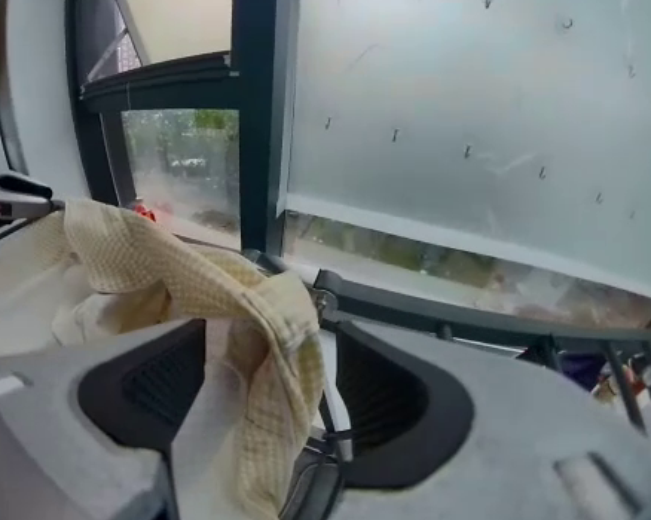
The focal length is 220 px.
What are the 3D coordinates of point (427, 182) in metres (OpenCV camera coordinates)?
(0.229, -0.161, 0.473)

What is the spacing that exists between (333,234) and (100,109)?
0.943 meters

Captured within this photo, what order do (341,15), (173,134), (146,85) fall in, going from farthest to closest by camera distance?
(173,134)
(146,85)
(341,15)

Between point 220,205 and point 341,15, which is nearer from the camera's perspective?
point 341,15

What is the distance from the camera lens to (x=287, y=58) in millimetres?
335

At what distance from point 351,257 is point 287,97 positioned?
18.56 inches

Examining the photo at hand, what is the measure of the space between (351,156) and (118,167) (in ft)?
3.551

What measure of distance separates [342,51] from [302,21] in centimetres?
11.2

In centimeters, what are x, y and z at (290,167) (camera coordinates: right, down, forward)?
(-8.2, -23.1, 52.6)

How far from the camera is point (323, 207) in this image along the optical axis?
0.570 meters

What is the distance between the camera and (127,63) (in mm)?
495

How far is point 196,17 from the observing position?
374 mm

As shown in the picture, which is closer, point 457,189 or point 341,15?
point 341,15

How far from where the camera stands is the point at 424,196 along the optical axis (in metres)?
0.495

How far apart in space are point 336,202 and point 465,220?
0.310 m

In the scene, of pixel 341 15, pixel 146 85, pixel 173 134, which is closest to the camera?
pixel 341 15

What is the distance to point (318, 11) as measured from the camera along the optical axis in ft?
0.953

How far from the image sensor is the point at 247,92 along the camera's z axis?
34.1cm

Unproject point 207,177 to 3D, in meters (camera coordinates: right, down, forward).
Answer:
(-0.392, -0.271, 0.648)

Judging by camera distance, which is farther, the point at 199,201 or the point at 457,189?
the point at 199,201

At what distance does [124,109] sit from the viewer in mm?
410

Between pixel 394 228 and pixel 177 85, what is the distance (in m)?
0.648

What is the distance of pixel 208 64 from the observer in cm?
32.2
